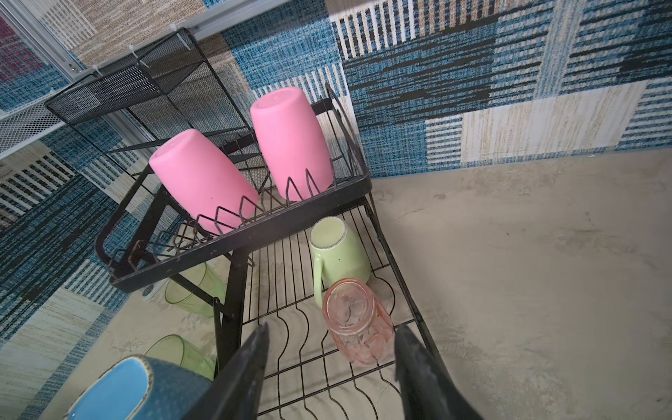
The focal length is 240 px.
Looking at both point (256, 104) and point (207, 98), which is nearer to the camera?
point (256, 104)

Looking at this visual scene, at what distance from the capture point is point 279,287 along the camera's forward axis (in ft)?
1.496

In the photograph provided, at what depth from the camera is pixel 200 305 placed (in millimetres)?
432

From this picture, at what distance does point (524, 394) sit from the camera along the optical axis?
0.876 ft

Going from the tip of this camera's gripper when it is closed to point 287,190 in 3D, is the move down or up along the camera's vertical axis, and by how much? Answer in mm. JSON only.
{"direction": "up", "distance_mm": 70}

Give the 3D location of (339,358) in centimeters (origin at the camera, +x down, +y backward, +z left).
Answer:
(20.3, -34.2, -1.1)

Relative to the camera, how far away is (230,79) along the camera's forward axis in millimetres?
522

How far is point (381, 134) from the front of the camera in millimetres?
534

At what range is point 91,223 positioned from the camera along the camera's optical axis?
60.3cm

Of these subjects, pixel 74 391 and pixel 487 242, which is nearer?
pixel 487 242

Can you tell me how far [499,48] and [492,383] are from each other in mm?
457

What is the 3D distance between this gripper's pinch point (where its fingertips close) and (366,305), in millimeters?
199

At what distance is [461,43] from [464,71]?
0.044 metres

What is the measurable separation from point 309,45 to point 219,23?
6.01 inches

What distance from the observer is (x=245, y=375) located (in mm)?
69

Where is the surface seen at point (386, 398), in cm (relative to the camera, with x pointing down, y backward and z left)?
(22.5, -30.0, -6.9)

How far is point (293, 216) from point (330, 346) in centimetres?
23.6

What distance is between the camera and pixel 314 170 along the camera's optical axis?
27.1 cm

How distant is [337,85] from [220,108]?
300mm

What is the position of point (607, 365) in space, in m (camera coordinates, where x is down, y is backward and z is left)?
(0.163, -0.262, -0.306)

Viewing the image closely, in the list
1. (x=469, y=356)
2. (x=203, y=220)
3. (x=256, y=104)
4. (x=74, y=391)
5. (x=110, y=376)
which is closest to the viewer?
(x=110, y=376)

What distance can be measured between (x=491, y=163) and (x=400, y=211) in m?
0.231

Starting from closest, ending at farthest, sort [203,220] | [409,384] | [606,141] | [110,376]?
[409,384] < [110,376] < [203,220] < [606,141]

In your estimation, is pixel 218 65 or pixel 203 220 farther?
pixel 218 65

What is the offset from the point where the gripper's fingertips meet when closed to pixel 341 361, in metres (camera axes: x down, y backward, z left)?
(0.154, -0.244, -0.013)

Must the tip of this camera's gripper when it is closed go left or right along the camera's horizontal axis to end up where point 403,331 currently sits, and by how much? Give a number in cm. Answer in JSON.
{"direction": "right", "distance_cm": 2.7}

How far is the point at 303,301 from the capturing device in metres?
0.418
